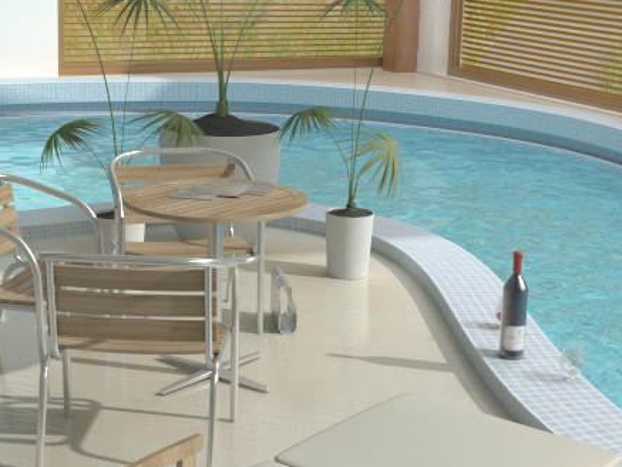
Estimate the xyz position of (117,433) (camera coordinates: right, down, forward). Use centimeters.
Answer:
(-67, 69, 446)

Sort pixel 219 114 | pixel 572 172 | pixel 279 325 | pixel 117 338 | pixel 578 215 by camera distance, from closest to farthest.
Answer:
1. pixel 117 338
2. pixel 279 325
3. pixel 219 114
4. pixel 578 215
5. pixel 572 172

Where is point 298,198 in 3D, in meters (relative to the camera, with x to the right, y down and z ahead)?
(-0.05, -0.13, 4.86)

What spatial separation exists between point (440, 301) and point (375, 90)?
7.15 m

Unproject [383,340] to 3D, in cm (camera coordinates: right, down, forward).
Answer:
(32, 46, 548)

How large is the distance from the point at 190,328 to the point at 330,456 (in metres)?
0.99

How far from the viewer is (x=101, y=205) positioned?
744cm

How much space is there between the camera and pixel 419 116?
1279 cm

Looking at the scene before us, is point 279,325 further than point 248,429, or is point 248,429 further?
point 279,325

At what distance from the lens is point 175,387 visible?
4.84 m

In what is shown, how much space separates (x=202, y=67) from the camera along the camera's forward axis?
46.9 ft

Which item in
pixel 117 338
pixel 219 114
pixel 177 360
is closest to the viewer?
pixel 117 338

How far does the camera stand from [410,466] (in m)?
3.19

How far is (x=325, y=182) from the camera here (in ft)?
32.5

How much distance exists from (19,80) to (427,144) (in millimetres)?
4060

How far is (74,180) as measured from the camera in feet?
31.9

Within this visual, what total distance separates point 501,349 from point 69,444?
5.72 feet

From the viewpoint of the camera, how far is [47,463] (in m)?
4.21

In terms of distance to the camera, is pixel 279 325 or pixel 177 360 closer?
pixel 177 360

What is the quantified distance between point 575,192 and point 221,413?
5.83m

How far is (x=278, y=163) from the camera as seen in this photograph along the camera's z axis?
6854 millimetres

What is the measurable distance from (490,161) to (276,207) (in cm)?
657

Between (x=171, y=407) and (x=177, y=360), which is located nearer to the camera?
(x=171, y=407)
